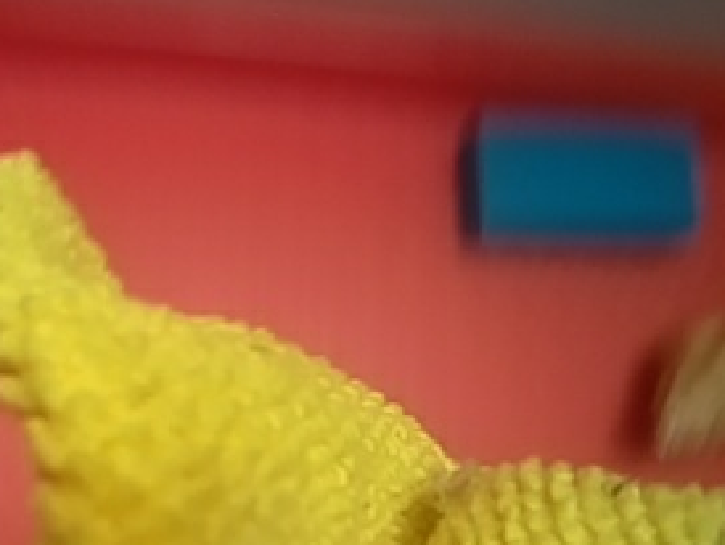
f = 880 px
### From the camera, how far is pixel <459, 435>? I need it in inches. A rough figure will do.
9

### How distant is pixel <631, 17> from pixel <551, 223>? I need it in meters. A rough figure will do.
0.07

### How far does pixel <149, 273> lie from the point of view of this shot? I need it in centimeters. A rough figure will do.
22

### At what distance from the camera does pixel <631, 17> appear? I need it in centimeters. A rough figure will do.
28

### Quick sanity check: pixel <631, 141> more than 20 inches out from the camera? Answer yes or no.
no

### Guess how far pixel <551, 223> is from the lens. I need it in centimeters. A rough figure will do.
25

